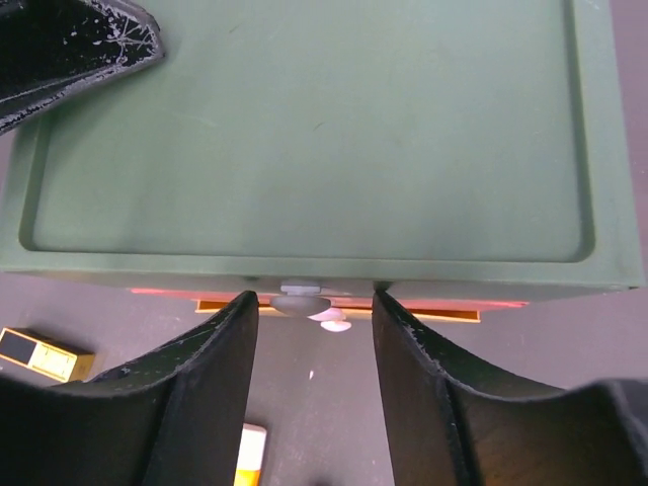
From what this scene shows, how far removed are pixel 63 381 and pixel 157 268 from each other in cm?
27.8

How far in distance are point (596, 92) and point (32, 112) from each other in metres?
0.16

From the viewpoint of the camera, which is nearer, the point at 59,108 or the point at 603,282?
the point at 603,282

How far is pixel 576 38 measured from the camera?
0.11m

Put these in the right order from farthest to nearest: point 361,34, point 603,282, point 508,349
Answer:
point 508,349, point 361,34, point 603,282

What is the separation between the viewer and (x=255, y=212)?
0.12 meters

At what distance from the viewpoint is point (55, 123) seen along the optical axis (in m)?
0.13

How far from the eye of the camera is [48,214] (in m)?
0.12

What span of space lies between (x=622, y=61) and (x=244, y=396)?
1.334 ft

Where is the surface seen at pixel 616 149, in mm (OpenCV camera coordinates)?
(79, -26, 106)

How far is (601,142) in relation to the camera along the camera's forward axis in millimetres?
106

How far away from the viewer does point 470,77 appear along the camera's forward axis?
0.12 metres

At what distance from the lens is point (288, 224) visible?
114 mm

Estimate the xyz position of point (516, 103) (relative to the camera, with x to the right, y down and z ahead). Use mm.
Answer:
(56, -41, 113)

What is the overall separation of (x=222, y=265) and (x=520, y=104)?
97 millimetres

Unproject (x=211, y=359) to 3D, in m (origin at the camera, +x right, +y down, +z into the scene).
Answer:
(-0.024, 0.025, 0.085)

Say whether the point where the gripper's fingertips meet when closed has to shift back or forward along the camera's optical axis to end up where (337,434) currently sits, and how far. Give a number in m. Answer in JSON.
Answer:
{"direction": "forward", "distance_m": 0.154}

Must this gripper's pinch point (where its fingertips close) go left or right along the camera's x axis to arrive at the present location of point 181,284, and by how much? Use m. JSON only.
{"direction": "left", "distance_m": 0.046}

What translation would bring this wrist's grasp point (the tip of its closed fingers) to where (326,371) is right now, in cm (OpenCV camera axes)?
(0.6, 7.8, 16.5)

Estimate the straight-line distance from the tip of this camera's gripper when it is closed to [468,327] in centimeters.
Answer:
20.2

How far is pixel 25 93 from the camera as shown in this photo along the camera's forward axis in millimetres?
111

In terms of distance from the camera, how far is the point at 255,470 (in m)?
0.29

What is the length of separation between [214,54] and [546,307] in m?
0.29

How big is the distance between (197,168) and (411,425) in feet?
0.30

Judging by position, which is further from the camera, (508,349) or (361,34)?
(508,349)

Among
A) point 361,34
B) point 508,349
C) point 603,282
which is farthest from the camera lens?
point 508,349
